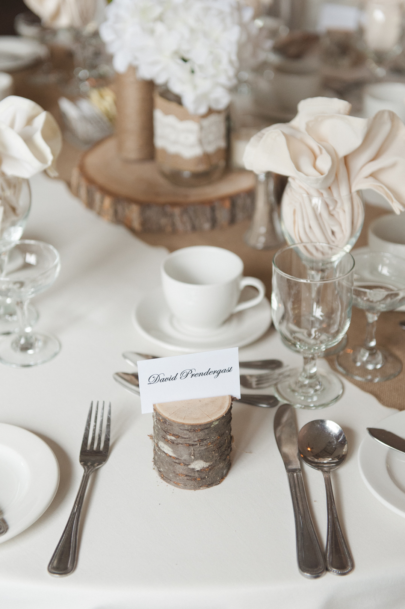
(1) Does the clear water goblet near column 312, row 316 fall at a range of less than 0.7 meters from the camera? (Y/N)
Solution: N
(2) What's the distance from my viewpoint to the spot at pixel column 378, row 465?
Solution: 0.813 meters
(3) In this photo, does the silver dinner knife near column 298, row 495 lie less than 2 meters from the point the shot was taken from? (Y/N)
Solution: Y
(4) Give me the range from the camera to the silver fork near column 89, row 466.
Solution: 0.824 meters
(5) For this image, is the spot at pixel column 179, row 459 less than 0.6 meters away from the camera? (Y/N)
Solution: N
(6) Report the depth value at the spot at pixel column 220, row 381.
Solution: 0.792 meters
(7) What is the direct line distance between the silver dinner knife near column 298, row 495 and the silver fork near column 89, row 466?
Solution: 0.192 meters
